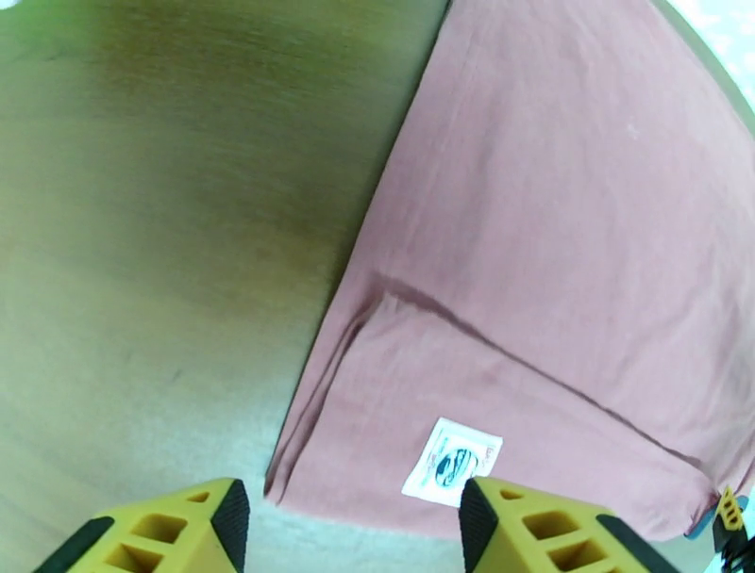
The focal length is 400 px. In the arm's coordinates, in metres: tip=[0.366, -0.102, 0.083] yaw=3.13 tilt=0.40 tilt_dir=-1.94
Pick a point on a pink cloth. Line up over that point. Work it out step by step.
Pink cloth: at (546, 291)
Going straight down, the gripper lands at: (337, 393)
Offset right in the image ≈ 0.101 m
Offset up in the image ≈ 0.043 m
Image right, in the arm's axes = (cos(yaw), sin(yaw)) = (cos(3.13), sin(3.13)) = (-1.000, 0.012)
Image up, in the arm's axes = (-sin(yaw), cos(yaw)) = (-0.012, -1.000)
Move = offset right × image right + offset up × image up = 0.101 × (-1.000, 0.012) + 0.043 × (-0.012, -1.000) = (-0.102, -0.042) m
Target = tip + move = (0.366, -0.102) + (-0.102, -0.042) = (0.264, -0.144) m
Length of the move = √((-0.102)² + (-0.042)²) = 0.110 m
Lined up before the move (within 0.02 m)? 0.110 ≥ 0.02, so no
